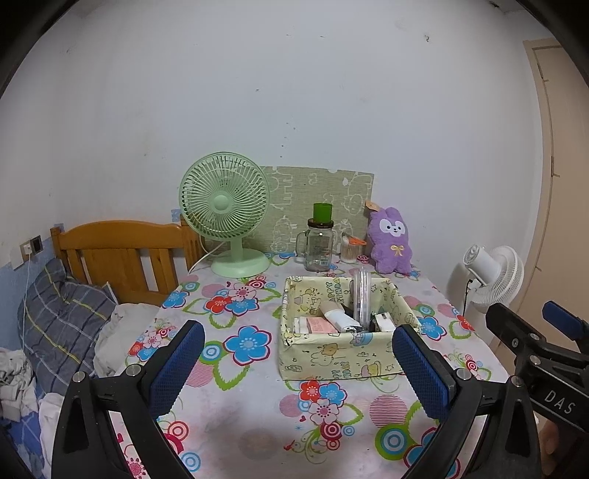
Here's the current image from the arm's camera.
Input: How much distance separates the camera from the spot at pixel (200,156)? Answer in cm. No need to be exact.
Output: 63 centimeters.
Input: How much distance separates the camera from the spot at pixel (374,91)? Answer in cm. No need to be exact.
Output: 56 centimeters.
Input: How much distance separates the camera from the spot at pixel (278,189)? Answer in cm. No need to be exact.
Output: 70 centimeters.
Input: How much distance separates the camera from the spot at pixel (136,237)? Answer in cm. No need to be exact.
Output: 69 centimeters.
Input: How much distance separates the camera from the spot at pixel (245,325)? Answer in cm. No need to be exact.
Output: 42 centimeters.
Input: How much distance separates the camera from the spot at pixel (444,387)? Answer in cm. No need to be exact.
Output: 6 centimeters.
